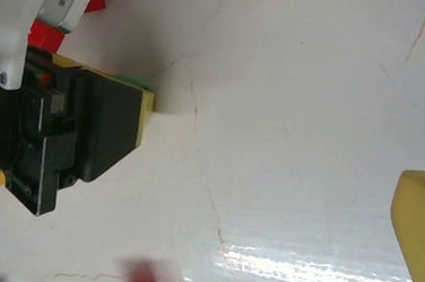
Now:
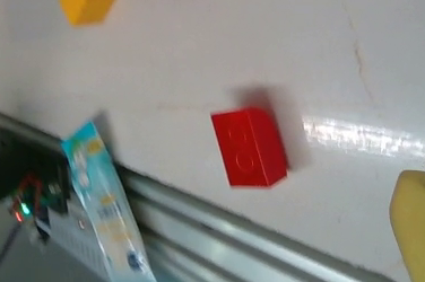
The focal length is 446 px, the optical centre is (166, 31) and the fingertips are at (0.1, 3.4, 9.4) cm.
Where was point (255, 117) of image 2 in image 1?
out of view
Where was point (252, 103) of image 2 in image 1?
[136, 280]
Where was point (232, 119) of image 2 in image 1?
out of view
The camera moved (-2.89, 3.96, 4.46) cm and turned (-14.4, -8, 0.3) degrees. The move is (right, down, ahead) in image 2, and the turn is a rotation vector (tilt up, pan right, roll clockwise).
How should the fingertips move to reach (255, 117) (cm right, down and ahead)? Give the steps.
Match in image 1: out of view, so can't triangulate
Depth: about 26.1 cm
Right of the camera = (x - centre x) * depth / focal length = (255 - 166) * 26.1 / 446 = 5.2 cm
Down from the camera = (y - centre y) * depth / focal length = (117 - 31) * 26.1 / 446 = 5.0 cm
From the fingertips = (right, down, depth) - fingertips = (5.2, 5.0, 26.1) - (0.1, 3.4, 9.4) = (5.1, 1.6, 16.7) cm
Would closing now pinch that exact spot? no
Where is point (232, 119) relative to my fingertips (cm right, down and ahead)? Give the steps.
Match in image 1: out of view, so can't triangulate
Depth: about 26.9 cm
Right of the camera = (x - centre x) * depth / focal length = (232 - 166) * 26.9 / 446 = 4.0 cm
Down from the camera = (y - centre y) * depth / focal length = (119 - 31) * 26.9 / 446 = 5.3 cm
From the fingertips = (right, down, depth) - fingertips = (4.0, 5.3, 26.9) - (0.1, 3.4, 9.4) = (3.9, 1.9, 17.5) cm
Would closing now pinch that exact spot? no
